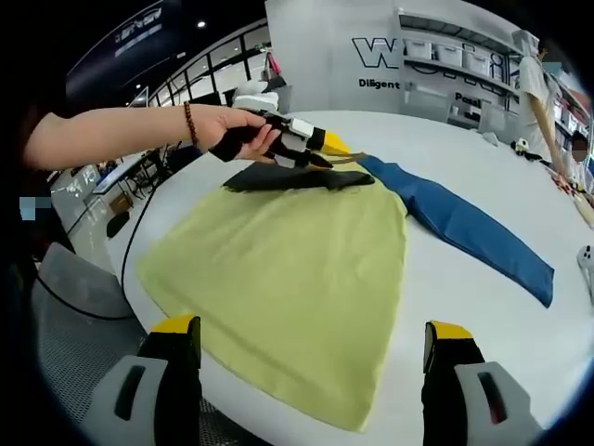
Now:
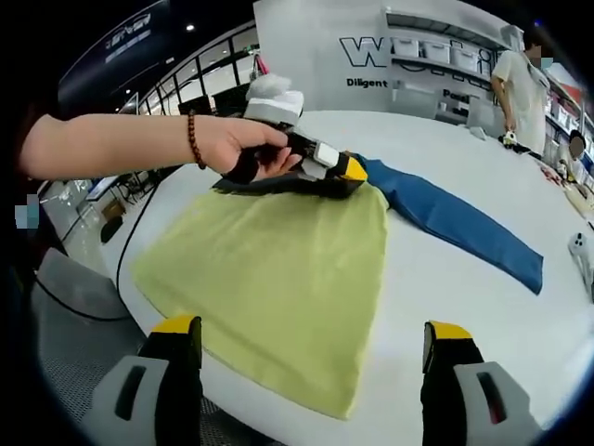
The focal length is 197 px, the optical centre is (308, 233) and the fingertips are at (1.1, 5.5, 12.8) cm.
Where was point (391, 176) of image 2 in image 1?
[409, 181]
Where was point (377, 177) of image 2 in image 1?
[395, 182]
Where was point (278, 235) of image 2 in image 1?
[290, 236]
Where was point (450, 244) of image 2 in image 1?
[468, 255]
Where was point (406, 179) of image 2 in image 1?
[423, 185]
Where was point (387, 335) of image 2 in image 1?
[405, 348]
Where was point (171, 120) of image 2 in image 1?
[171, 109]
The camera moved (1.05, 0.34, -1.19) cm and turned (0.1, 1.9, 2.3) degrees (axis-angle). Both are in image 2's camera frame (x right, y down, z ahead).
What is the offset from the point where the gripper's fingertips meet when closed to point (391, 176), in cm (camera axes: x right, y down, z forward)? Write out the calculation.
Match in image 1: (409, 181)
Lens distortion: too large to triangulate
Estimated depth ≈ 30.5 cm
Right of the camera ≈ 14.2 cm
Down from the camera ≈ -9.7 cm
From the fingertips = (right, down, depth) - fingertips = (14.2, -9.7, 30.5) - (1.1, 5.5, 12.8) = (13.1, -15.2, 17.7) cm
Would closing now pinch that exact spot? no
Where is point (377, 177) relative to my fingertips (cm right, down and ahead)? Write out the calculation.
Match in image 1: (395, 182)
Lens distortion: small
With the camera's turn undone = (395, 182) rotated by (-0.1, -1.9, -2.3) degrees = (385, 180)
Disparity in x = 385 - 377 = 8 px, too small to triangulate
Estimated depth ≈ 30.4 cm
Right of the camera ≈ 11.5 cm
Down from the camera ≈ -9.2 cm
From the fingertips = (right, down, depth) - fingertips = (11.5, -9.2, 30.4) - (1.1, 5.5, 12.8) = (10.4, -14.7, 17.6) cm
Would closing now pinch that exact spot? no
